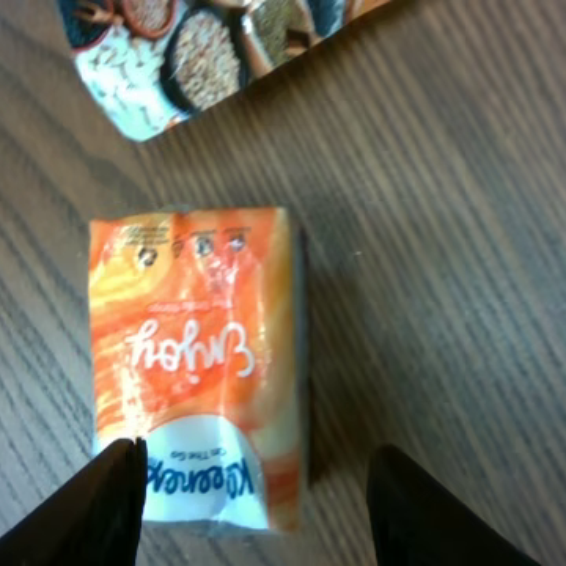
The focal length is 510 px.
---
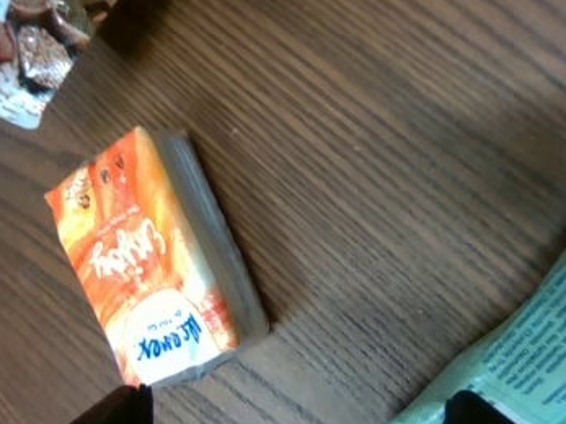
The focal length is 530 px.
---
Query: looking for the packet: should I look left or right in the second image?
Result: left
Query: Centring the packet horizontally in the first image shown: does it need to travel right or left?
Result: right
